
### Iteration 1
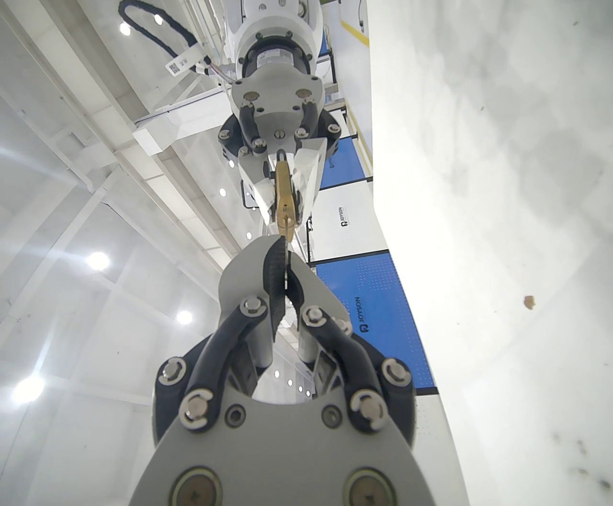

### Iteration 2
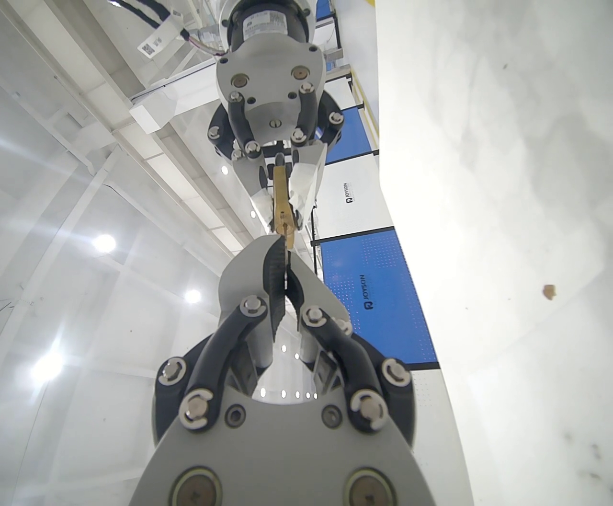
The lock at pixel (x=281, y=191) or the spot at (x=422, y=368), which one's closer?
The lock at pixel (x=281, y=191)
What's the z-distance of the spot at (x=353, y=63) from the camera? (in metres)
~4.09 m
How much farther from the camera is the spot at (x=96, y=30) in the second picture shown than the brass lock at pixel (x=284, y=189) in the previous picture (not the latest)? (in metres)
2.70 m
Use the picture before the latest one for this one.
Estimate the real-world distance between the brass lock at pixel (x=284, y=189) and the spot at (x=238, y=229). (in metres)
~6.24 m
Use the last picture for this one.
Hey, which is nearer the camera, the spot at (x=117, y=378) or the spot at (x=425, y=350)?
The spot at (x=425, y=350)
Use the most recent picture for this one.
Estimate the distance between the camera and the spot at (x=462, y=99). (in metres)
~0.23 m
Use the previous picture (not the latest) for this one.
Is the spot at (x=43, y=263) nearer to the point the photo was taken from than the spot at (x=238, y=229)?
Yes
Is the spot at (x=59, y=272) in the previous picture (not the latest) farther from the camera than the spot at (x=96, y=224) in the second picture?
No
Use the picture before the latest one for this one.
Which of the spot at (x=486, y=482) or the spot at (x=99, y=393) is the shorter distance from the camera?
The spot at (x=486, y=482)
